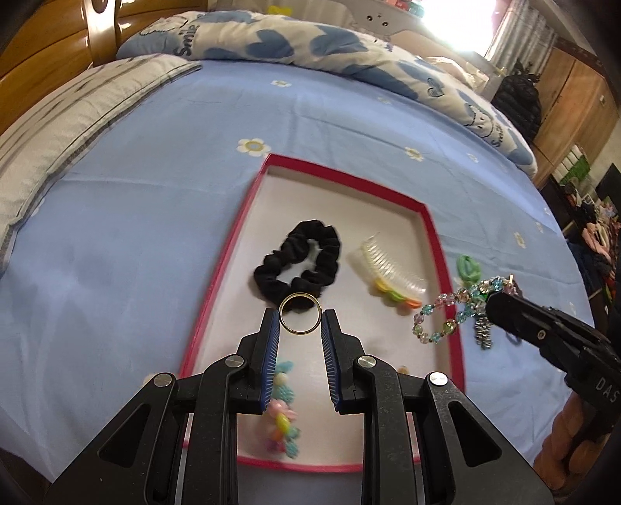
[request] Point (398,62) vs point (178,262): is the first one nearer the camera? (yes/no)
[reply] No.
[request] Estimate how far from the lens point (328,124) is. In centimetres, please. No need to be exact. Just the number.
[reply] 38
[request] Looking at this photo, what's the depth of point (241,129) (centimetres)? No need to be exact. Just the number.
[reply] 32
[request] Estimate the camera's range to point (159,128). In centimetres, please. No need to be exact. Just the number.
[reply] 29
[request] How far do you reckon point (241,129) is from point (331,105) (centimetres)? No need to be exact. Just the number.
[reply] 25
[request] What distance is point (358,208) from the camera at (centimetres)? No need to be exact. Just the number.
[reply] 27
